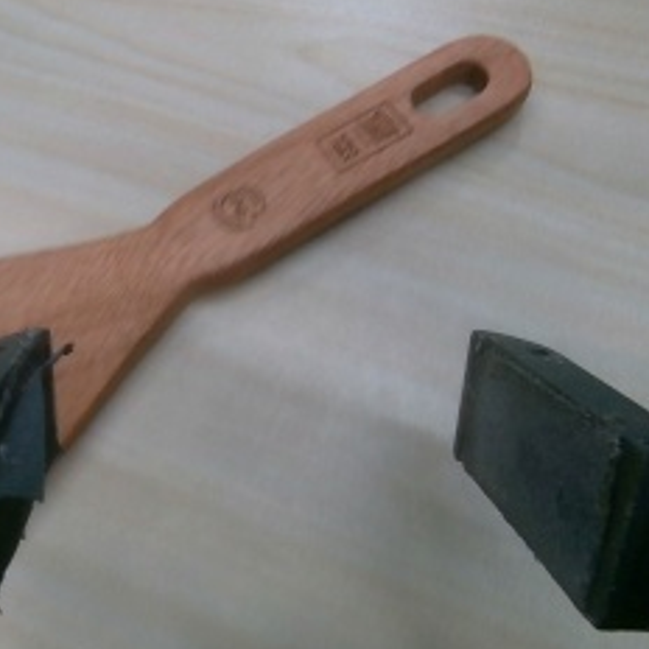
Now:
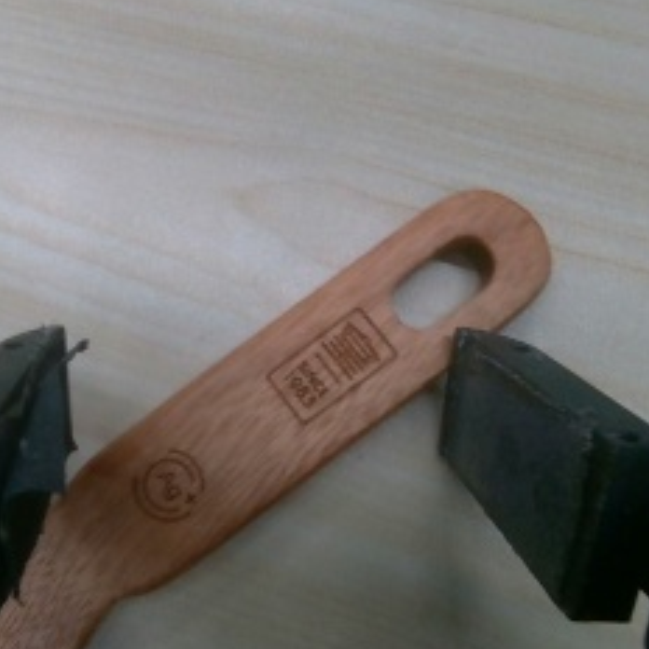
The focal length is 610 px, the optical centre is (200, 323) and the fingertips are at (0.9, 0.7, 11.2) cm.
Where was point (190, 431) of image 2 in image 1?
[257, 173]
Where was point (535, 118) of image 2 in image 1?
out of view
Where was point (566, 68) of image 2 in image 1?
out of view
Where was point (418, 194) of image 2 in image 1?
[435, 46]
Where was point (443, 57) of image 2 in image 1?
out of view
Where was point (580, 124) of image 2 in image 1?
[560, 2]
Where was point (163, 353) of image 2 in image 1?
[234, 143]
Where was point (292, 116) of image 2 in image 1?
out of view
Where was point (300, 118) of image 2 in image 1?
[347, 2]
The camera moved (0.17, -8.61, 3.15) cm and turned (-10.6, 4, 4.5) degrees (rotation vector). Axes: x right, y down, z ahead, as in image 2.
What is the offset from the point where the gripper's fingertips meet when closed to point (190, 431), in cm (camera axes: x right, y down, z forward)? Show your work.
Match in image 1: (257, 173)
Lens distortion: small
With the camera's turn undone = (257, 173) rotated by (10.6, -4, -4.5) degrees = (199, 44)
Shift in y = 44 - 431 = -387 px
Pixels from centre = 44 - 323 = -279 px
Depth = (focal length · move down - pixels from centre · move ahead) / shift = (610 · (-8.61) - (-279) · 3.15) / (-387) = (-5252.1 - (-878.85)) / (-387) = -4373.25 / (-387) = 11.3 cm
Right of the camera = (x - centre x) · depth / focal length = (190 - 200) · 11.3 / 610 = -0.2 cm
Down from the camera = (y - centre y) · depth / focal length = (431 - 323) · 11.3 / 610 = 2.0 cm
Offset = (right, down, depth) - fingertips = (-0.2, 2.0, 11.3) - (0.9, 0.7, 11.2) = (-1.1, 1.3, 0.1) cm
Between the fingers? maybe
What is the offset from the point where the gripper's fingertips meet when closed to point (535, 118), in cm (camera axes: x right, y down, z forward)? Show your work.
Match in image 1: out of view, so can't triangulate
Depth by eye ≈ 12.7 cm
Right of the camera = (x - centre x) · depth / focal length = (535 - 200) · 12.7 / 610 = 7.0 cm
Down from the camera = (y - centre y) · depth / focal length = (118 - 323) · 12.7 / 610 = -4.3 cm
Offset = (right, down, depth) - fingertips = (7.0, -4.3, 12.7) - (0.9, 0.7, 11.2) = (6.1, -5.0, 1.5) cm
Between the fingers? no
